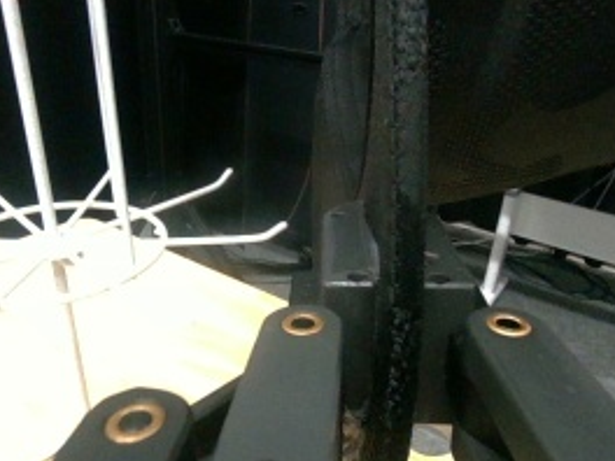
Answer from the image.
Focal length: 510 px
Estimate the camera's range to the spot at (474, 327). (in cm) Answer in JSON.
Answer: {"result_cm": 7.3}
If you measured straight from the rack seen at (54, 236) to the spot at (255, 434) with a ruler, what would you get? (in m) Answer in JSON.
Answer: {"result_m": 0.219}
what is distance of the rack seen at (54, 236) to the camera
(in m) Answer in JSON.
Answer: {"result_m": 0.241}
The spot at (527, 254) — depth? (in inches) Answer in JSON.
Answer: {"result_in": 75.4}
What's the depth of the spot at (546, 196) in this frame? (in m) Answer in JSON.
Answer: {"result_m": 1.612}
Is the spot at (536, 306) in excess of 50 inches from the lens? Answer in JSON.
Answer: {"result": true}
